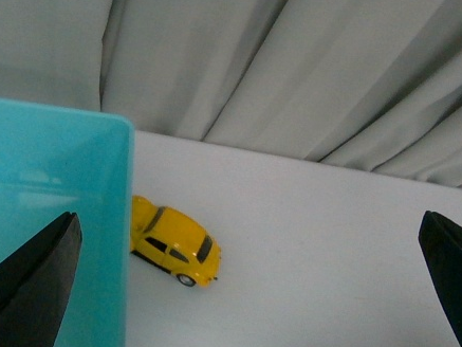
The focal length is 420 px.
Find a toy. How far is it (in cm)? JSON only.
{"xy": [167, 237], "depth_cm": 34.2}
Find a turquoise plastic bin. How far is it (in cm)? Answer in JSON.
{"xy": [17, 176], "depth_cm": 36.0}
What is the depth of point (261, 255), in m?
0.412
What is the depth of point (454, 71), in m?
0.388
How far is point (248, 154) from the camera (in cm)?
49.7
